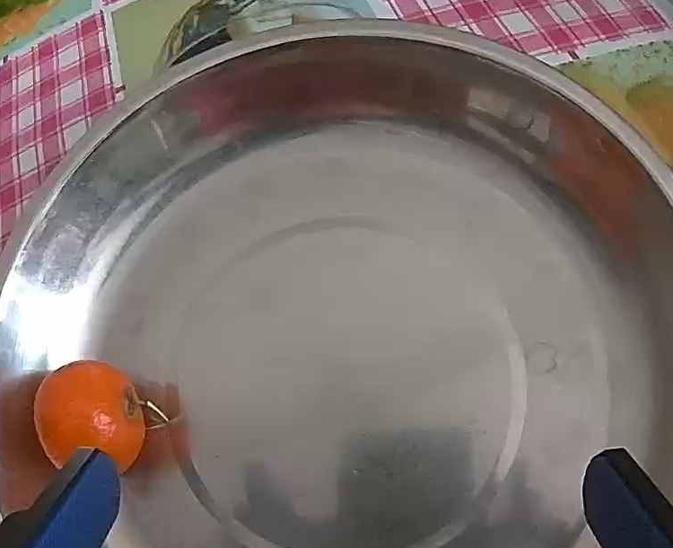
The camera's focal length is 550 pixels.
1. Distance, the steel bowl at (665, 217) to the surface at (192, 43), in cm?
about 20 centimeters
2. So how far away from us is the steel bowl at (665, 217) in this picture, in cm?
about 14 centimeters
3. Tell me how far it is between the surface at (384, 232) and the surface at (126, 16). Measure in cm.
about 17 centimeters
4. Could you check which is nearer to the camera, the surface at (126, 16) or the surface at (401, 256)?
the surface at (401, 256)
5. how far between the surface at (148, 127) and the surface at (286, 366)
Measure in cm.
about 9 centimeters
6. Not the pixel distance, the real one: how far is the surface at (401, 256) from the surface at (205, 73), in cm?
about 9 centimeters
